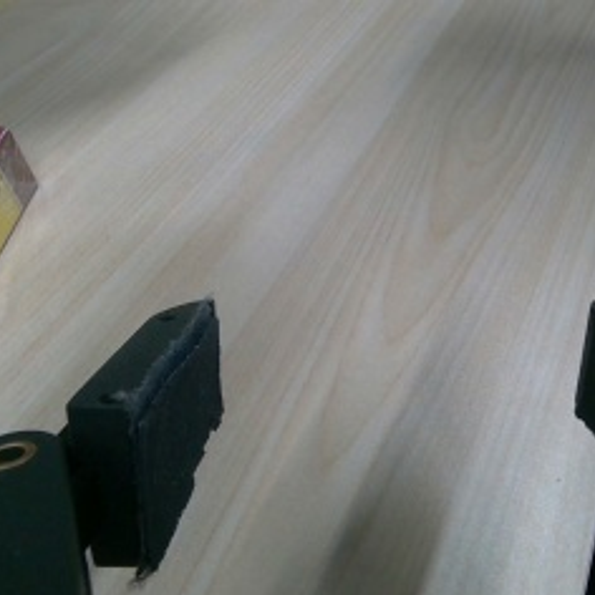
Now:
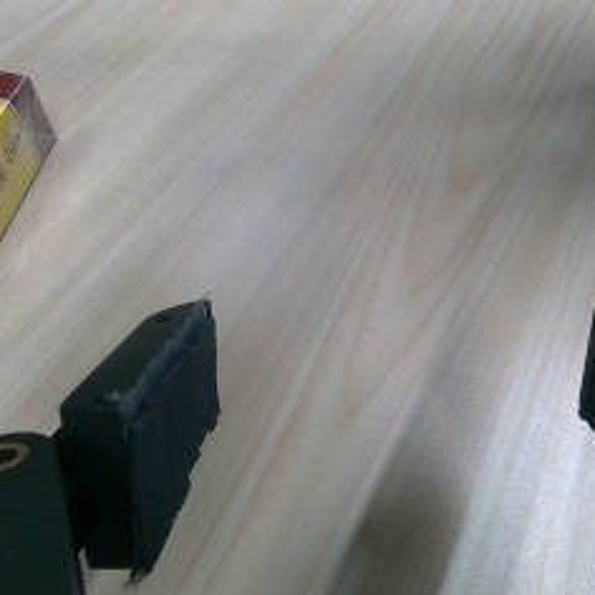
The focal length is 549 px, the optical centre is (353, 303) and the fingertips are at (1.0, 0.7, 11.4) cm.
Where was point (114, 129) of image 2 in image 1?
[96, 176]
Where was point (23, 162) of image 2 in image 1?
[3, 213]
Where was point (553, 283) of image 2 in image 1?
[538, 312]
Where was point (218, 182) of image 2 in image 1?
[198, 229]
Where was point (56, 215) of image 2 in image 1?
[36, 264]
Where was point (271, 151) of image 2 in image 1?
[253, 196]
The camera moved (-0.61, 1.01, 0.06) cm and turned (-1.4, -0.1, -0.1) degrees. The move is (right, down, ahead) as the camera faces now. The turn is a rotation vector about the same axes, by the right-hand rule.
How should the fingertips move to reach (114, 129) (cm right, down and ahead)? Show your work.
Match in image 1: (96, 176)
Lens distortion: small
Corrected for the turn = (96, 176) rotated by (1.4, 0.1, 0.1) degrees = (96, 161)
Shift in y = 161 - 129 = 32 px
Pixels from centre = 161 - 303 = -142 px
Depth = (focal length * move down - pixels from centre * move ahead) / shift = (549 * 1.01 - (-142) * 0.06) / 32 = (554.49 - (-8.52)) / 32 = 563.01 / 32 = 17.6 cm
Right of the camera = (x - centre x) * depth / focal length = (114 - 353) * 17.6 / 549 = -7.7 cm
Down from the camera = (y - centre y) * depth / focal length = (129 - 303) * 17.6 / 549 = -5.6 cm
From the fingertips = (right, down, depth) - fingertips = (-7.7, -5.6, 17.6) - (1.0, 0.7, 11.4) = (-8.7, -6.3, 6.2) cm
Would closing now pinch that exact spot? no
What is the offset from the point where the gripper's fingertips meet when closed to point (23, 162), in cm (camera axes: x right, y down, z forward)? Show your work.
Match in image 1: (3, 213)
Lens distortion: small
Corrected for the turn = (3, 213) rotated by (1.4, 0.1, 0.1) degrees = (3, 199)
Shift in y = 199 - 162 = 37 px
Pixels from centre = 199 - 303 = -104 px
Depth = (focal length * move down - pixels from centre * move ahead) / shift = (549 * 1.01 - (-104) * 0.06) / 37 = (554.49 - (-6.24)) / 37 = 560.73 / 37 = 15.2 cm
Right of the camera = (x - centre x) * depth / focal length = (23 - 353) * 15.2 / 549 = -9.1 cm
Down from the camera = (y - centre y) * depth / focal length = (162 - 303) * 15.2 / 549 = -3.9 cm
From the fingertips = (right, down, depth) - fingertips = (-9.1, -3.9, 15.2) - (1.0, 0.7, 11.4) = (-10.1, -4.6, 3.8) cm
Would closing now pinch that exact spot? no
